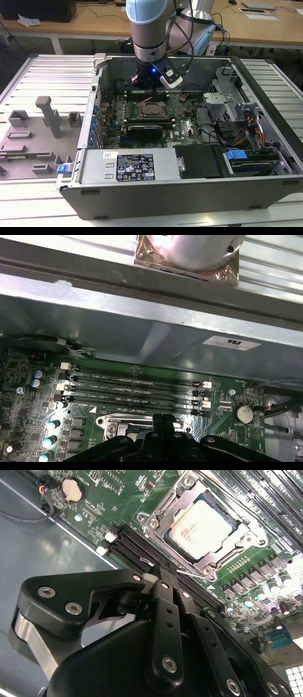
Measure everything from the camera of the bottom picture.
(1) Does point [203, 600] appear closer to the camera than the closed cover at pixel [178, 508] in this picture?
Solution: no
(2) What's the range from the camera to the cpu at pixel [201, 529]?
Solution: That's 0.161 m.
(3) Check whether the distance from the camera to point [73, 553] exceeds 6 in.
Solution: yes
